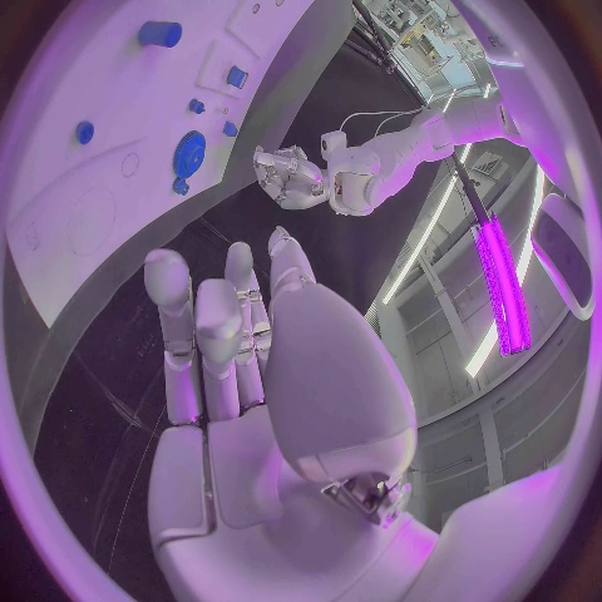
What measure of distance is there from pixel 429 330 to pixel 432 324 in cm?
9.3

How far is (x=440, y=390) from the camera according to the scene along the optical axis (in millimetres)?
1671

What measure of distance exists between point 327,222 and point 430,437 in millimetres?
2015

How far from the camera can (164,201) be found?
202mm

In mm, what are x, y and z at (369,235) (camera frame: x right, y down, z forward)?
(552, -390, 1156)

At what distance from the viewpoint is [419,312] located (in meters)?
2.454

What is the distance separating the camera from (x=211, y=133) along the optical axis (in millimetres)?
210

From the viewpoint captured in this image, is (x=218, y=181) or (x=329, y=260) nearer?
(x=218, y=181)

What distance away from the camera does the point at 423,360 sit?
217.1 centimetres

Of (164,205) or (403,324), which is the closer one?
(164,205)

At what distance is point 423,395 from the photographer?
189.8 centimetres

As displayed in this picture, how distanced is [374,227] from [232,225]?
986mm

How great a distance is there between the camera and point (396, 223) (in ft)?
3.718

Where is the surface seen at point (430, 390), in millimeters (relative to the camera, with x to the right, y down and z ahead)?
(1921, 1028, 1810)

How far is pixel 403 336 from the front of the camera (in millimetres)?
2309

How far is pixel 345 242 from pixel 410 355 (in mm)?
2050

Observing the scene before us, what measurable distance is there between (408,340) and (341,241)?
2145mm

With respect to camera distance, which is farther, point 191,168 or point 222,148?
point 222,148

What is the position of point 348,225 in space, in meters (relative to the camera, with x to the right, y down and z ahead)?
(0.374, -0.428, 1.121)

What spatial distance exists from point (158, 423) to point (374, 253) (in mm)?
1523

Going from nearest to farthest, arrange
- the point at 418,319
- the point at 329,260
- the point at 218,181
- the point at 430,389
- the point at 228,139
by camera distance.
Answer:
1. the point at 228,139
2. the point at 218,181
3. the point at 329,260
4. the point at 430,389
5. the point at 418,319

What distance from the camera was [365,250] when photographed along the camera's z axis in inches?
47.23

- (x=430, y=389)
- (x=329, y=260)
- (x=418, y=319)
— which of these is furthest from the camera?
(x=418, y=319)
